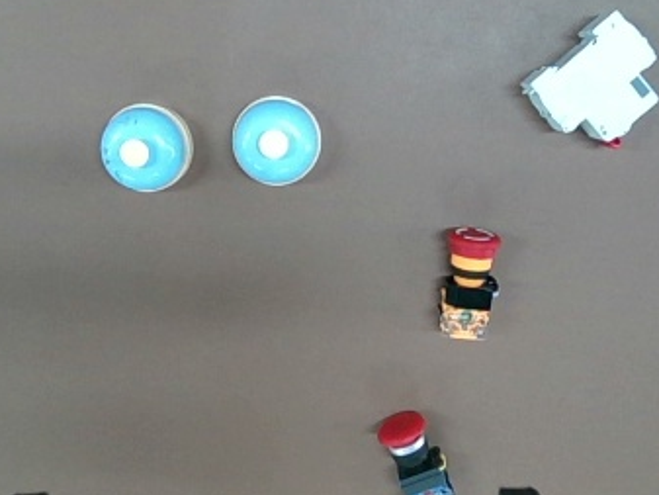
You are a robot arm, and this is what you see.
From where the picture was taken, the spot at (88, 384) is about 0.595 metres away.
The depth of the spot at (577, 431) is 0.588 metres.
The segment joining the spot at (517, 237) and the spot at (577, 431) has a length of 0.162 metres.
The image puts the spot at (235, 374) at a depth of 0.589 metres.
